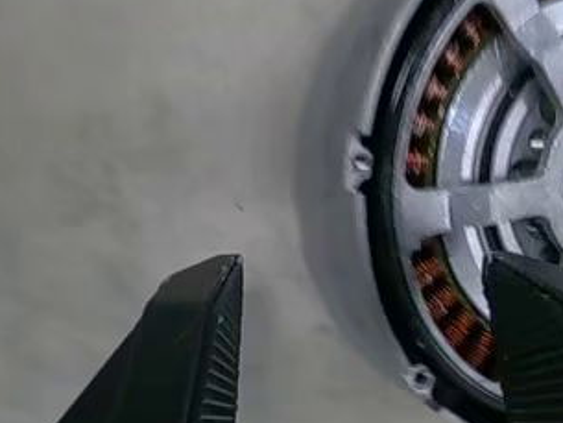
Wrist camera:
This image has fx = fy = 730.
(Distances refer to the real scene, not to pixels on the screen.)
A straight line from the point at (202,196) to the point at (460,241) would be 4.3 cm long.
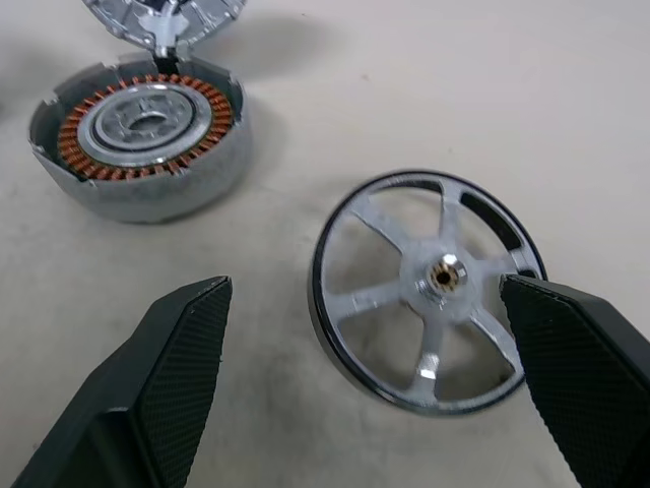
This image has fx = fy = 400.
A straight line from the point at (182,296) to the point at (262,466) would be 6.2 cm long.
